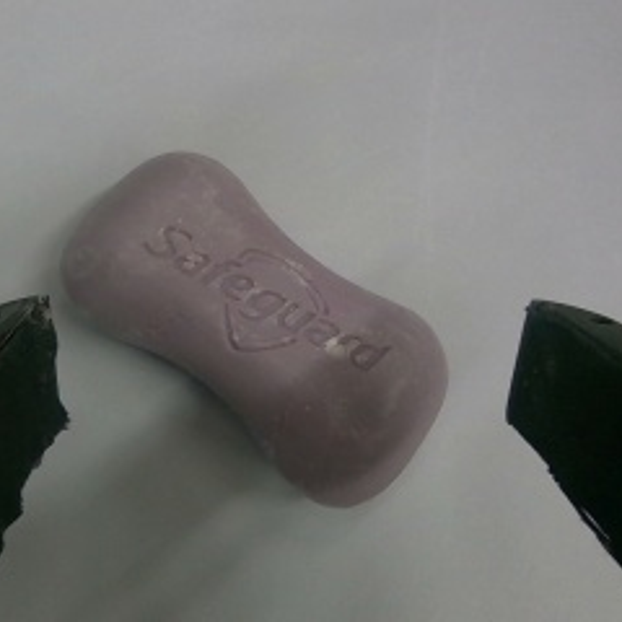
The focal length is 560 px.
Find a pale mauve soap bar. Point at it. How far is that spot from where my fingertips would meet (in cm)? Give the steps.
Where the fingertips would meet: at (284, 343), depth ≈ 11.2 cm
Pale mauve soap bar: at (185, 270), depth ≈ 12.3 cm
Forward = object depth - fingertip depth = 12.3 - 11.2 = 1.1 cm
Right of the fingertips ≈ -2.1 cm
Down from the fingertips ≈ -1.5 cm
Total distance = sqrt(forward^2 + right^2 + down^2) = sqrt(1.1^2 + (-2.1)^2 + (-1.5)^2) = 2.8 cm
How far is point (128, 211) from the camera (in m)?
0.127
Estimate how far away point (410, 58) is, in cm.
18.5
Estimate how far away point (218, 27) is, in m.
0.178
